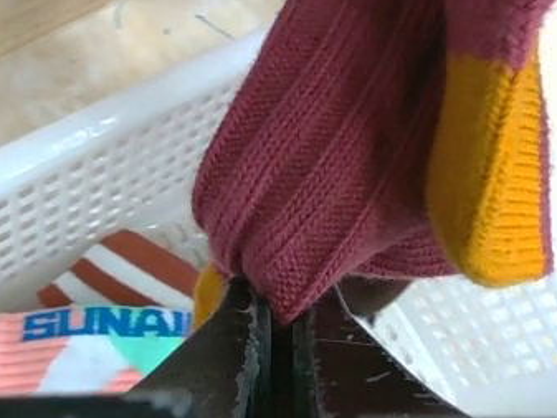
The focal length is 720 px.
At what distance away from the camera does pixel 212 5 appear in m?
0.418

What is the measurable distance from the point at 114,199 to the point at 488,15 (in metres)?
0.256

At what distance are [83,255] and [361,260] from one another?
24.0 cm

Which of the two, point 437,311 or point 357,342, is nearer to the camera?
point 357,342

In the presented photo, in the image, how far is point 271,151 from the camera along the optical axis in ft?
0.353

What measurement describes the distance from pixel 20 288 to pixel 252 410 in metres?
0.275

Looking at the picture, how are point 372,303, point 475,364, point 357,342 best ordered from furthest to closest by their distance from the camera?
point 475,364 → point 372,303 → point 357,342

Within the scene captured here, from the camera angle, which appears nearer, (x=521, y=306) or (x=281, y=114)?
(x=281, y=114)

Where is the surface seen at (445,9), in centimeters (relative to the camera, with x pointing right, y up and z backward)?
(2.2, 2.7, -9.4)

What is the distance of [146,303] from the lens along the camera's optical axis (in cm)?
31.6

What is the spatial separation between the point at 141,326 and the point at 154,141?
0.250ft

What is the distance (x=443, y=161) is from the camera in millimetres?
98

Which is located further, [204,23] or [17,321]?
[204,23]

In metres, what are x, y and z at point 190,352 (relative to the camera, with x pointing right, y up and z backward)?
(-0.011, -0.018, -0.093)

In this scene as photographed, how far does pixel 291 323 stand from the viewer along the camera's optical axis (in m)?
0.107

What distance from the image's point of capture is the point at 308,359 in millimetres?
91

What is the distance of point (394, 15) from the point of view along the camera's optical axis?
0.327 ft

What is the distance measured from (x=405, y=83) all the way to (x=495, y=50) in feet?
0.064

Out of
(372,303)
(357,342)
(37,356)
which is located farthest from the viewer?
(372,303)

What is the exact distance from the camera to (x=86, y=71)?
37.6cm

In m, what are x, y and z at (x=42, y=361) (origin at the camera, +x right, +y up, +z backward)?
(-0.093, -0.060, -0.284)

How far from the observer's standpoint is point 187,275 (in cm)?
32.8
